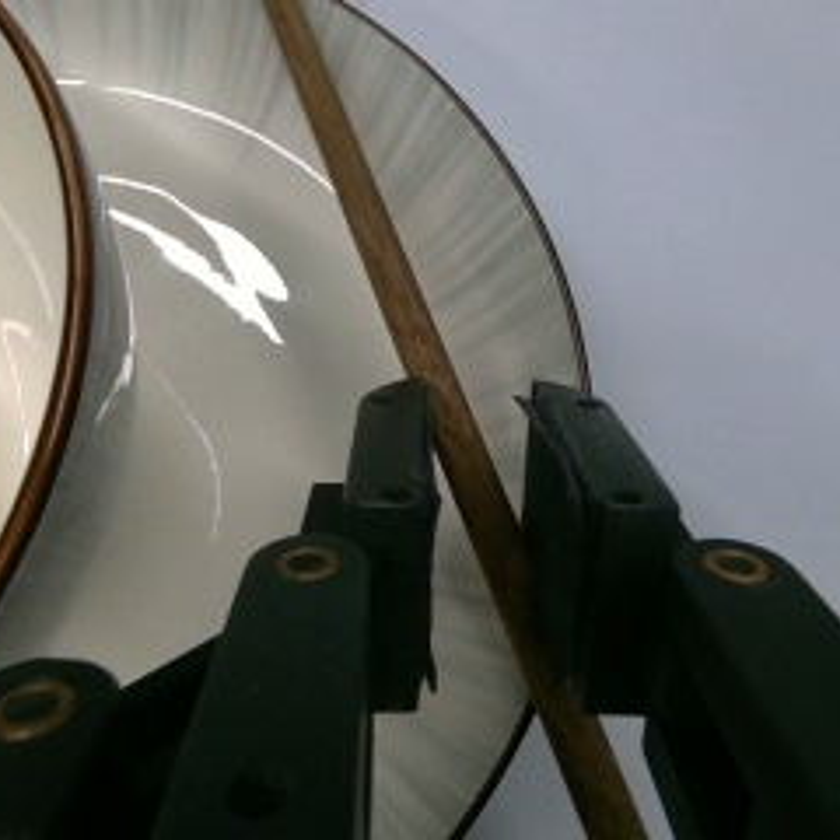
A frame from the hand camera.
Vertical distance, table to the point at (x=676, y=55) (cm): 0.0
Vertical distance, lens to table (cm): 14.1
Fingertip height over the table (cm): 3.3
